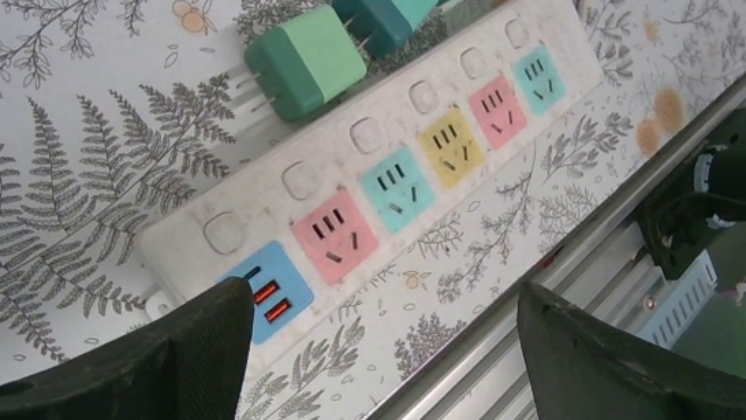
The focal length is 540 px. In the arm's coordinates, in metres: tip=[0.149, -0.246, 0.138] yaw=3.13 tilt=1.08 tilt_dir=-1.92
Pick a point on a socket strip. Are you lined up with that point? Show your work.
Socket strip: at (299, 225)
Spot straight below the gripper: (267, 288)
Error right in the picture ≈ 0.014 m
Error up in the picture ≈ 0.028 m
Picture right, in the arm's axes = (cos(yaw), sin(yaw)) = (cos(3.13), sin(3.13)) = (-1.000, 0.012)
Picture up, in the arm's axes = (-sin(yaw), cos(yaw)) = (-0.012, -1.000)
Move = error right × picture right + error up × picture up = 0.014 × (-1.000, 0.012) + 0.028 × (-0.012, -1.000) = (-0.014, -0.028) m
Target = tip + move = (0.149, -0.246) + (-0.014, -0.028) = (0.135, -0.274) m
Distance to move = √((-0.014)² + (-0.028)²) = 0.031 m
Lined up (within 0.02 m)? 0.031 ≥ 0.02, so no
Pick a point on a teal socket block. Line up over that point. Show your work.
Teal socket block: at (306, 60)
Spot straight below the gripper: (267, 288)
Error right in the picture ≈ 0.015 m
Error up in the picture ≈ 0.105 m
Picture right, in the arm's axes = (cos(yaw), sin(yaw)) = (cos(3.13), sin(3.13)) = (-1.000, 0.012)
Picture up, in the arm's axes = (-sin(yaw), cos(yaw)) = (-0.012, -1.000)
Move = error right × picture right + error up × picture up = 0.015 × (-1.000, 0.012) + 0.105 × (-0.012, -1.000) = (-0.016, -0.105) m
Target = tip + move = (0.149, -0.246) + (-0.016, -0.105) = (0.133, -0.351) m
Distance to move = √((-0.016)² + (-0.105)²) = 0.106 m
Lined up already (within 0.02 m)? 0.106 ≥ 0.02, so no
